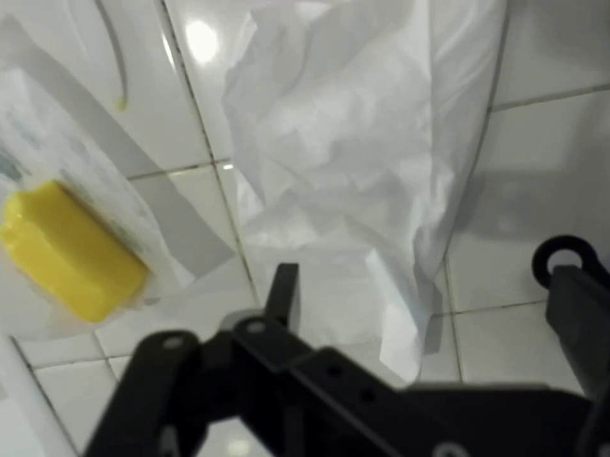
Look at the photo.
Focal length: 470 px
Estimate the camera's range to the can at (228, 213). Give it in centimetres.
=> Not in frame.
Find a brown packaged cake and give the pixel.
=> Brown packaged cake not found.
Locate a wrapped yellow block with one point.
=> (73, 251)
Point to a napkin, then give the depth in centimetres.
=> (344, 145), 22.6 centimeters
